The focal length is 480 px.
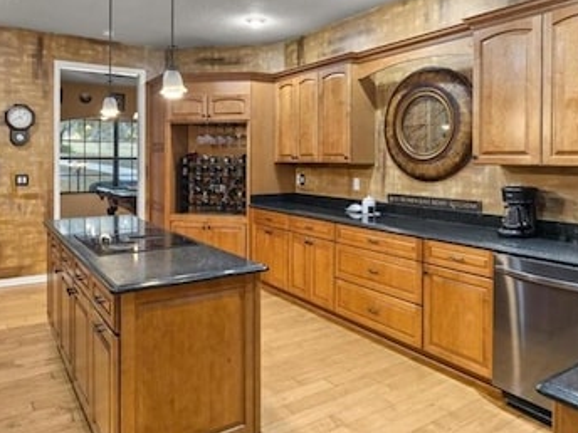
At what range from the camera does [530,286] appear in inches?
108

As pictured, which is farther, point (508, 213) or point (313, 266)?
point (313, 266)

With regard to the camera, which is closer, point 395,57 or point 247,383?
point 247,383

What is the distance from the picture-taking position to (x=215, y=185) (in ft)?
18.7

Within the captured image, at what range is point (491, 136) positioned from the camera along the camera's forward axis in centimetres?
315

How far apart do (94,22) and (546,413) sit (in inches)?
199

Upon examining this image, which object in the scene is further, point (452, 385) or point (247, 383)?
point (452, 385)

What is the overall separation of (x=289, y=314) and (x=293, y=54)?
2.97m

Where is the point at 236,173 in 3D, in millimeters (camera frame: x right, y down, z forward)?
(-624, -515, 5593)

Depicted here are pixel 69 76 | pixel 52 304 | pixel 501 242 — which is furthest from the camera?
pixel 69 76

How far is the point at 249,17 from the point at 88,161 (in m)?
5.07

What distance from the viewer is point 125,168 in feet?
28.8

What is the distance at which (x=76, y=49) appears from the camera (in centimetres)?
544

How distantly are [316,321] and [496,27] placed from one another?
2717mm

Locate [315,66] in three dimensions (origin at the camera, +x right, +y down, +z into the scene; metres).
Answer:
(0.25, -1.50, 4.67)

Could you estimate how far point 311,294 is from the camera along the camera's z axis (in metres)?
4.52

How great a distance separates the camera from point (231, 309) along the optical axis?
2278mm

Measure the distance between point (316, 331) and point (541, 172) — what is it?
209cm

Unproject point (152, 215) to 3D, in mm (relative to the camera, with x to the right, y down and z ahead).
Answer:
(-1705, -29, 5983)

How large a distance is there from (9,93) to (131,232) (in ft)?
10.2

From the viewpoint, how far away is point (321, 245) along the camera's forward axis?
14.2 ft

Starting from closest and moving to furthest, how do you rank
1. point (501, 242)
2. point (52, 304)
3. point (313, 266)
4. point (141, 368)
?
point (141, 368)
point (501, 242)
point (52, 304)
point (313, 266)

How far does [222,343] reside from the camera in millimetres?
2267
